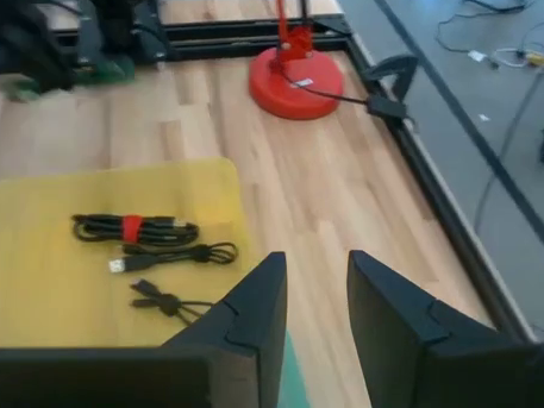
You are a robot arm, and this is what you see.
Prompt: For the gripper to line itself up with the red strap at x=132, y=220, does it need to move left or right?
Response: Left

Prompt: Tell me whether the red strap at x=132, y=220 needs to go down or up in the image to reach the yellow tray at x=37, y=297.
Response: Down

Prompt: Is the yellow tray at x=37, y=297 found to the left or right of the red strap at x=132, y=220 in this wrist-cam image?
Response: Left

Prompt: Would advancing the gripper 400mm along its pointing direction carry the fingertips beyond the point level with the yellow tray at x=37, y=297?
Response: Yep

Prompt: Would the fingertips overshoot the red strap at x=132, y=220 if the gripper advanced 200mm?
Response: Nope

